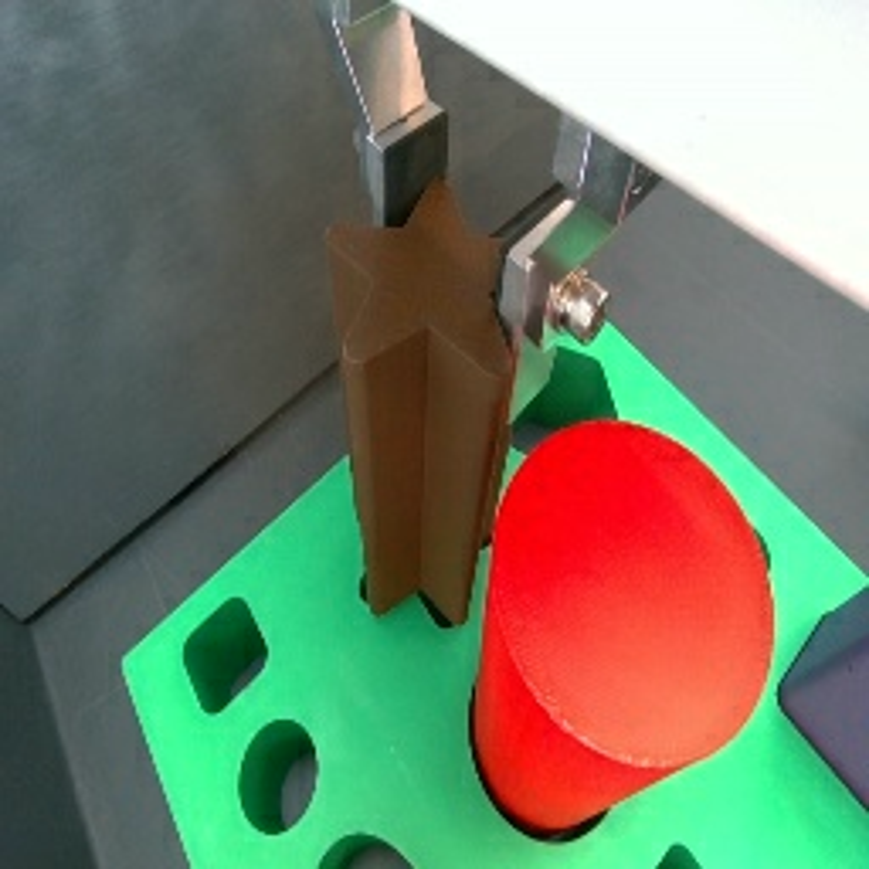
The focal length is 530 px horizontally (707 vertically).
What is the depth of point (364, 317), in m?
0.122
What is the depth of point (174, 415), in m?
0.269
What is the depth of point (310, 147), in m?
0.284
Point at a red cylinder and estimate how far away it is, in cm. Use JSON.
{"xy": [629, 629], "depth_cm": 9.2}
